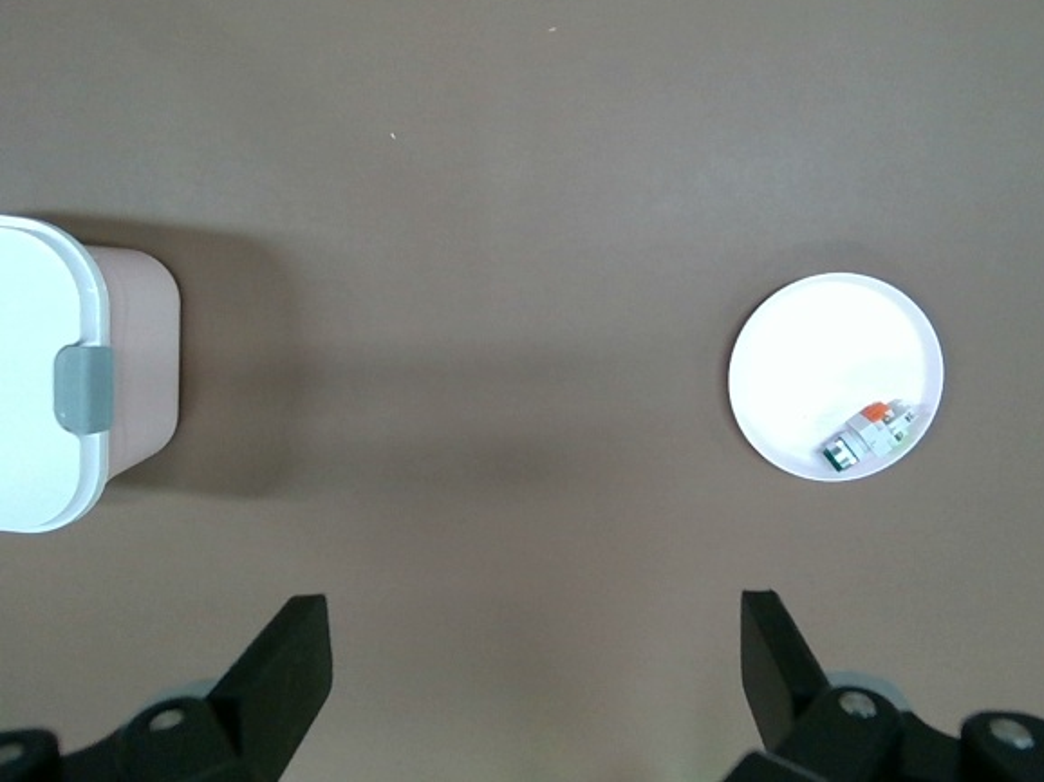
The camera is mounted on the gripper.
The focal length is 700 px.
[request] The white plate: how wide? Roughly is fine.
[reply] 18 cm or so.
